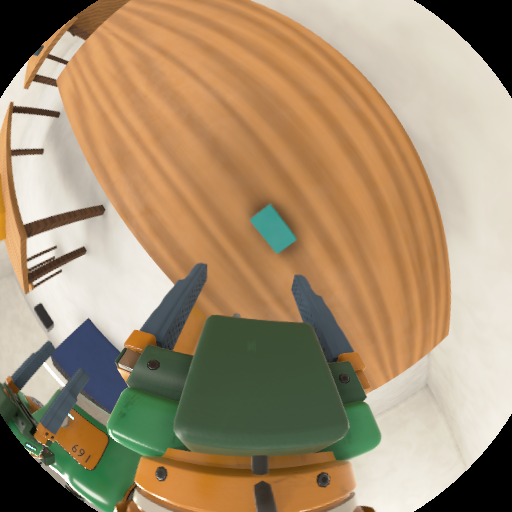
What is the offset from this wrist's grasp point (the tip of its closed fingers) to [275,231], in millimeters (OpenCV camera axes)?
(31, -52, 69)

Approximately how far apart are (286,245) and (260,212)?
0.185ft

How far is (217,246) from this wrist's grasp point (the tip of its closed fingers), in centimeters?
12.3

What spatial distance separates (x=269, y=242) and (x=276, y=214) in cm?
3.9

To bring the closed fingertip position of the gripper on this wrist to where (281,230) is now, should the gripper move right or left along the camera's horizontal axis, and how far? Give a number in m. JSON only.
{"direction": "right", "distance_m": 0.039}

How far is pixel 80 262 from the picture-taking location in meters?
1.240

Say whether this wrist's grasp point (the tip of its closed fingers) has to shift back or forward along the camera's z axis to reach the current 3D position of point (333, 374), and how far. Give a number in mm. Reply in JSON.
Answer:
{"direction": "back", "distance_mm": 115}

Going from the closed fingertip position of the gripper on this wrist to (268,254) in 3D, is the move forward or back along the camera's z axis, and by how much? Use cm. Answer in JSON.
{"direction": "forward", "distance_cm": 10.4}

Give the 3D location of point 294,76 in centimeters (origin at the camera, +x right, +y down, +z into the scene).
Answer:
(5.8, -27.2, 17.4)

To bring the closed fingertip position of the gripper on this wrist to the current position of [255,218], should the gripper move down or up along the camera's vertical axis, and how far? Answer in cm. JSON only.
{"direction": "up", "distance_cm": 6.9}

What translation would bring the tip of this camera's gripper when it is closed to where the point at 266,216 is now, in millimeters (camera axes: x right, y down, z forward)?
(19, -71, 64)

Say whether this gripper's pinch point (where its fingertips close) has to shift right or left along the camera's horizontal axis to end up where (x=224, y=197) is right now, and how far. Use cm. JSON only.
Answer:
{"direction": "left", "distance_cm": 4.0}

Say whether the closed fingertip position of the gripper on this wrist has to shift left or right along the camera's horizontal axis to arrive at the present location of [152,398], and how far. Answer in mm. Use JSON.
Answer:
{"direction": "left", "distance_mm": 24}

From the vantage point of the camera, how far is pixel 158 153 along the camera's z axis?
0.744 ft

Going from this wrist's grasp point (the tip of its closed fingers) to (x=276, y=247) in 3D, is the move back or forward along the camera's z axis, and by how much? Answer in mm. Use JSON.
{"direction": "forward", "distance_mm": 77}

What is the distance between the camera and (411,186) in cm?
21.3

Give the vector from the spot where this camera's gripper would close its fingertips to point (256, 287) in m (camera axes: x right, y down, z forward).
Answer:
(0.006, 0.031, 0.124)

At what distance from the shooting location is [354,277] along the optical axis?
0.275 meters

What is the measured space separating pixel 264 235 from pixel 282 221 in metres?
0.030

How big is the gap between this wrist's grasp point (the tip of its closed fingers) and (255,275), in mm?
117
